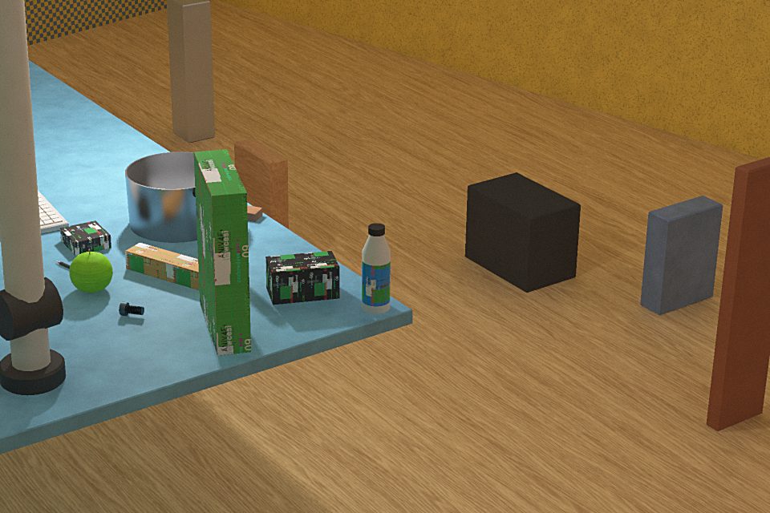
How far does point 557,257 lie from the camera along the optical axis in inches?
187.31

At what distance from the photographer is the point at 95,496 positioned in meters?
3.751

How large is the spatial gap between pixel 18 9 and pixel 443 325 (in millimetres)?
2361

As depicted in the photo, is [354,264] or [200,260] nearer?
[200,260]

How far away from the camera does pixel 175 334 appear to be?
281.9cm

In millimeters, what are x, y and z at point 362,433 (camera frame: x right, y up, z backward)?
(-57, -443, -4020)

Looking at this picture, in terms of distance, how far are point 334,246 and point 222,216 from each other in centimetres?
238.0

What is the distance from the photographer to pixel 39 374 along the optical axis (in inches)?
102.92

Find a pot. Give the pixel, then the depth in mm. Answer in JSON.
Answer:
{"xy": [160, 204], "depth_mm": 3130}

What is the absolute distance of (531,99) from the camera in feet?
20.575

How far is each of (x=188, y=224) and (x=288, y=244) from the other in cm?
20.1

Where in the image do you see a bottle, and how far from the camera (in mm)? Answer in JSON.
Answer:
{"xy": [375, 271], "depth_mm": 2863}

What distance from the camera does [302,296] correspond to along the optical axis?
2932 millimetres

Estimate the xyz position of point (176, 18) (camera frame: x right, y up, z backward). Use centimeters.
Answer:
(-73.5, 84.0, -564.4)

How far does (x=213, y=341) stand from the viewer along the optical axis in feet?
9.127

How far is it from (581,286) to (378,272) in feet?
6.603

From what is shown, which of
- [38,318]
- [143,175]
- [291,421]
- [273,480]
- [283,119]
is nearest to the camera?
[38,318]

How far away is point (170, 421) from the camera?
4061 mm

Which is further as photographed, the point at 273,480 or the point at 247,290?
the point at 273,480
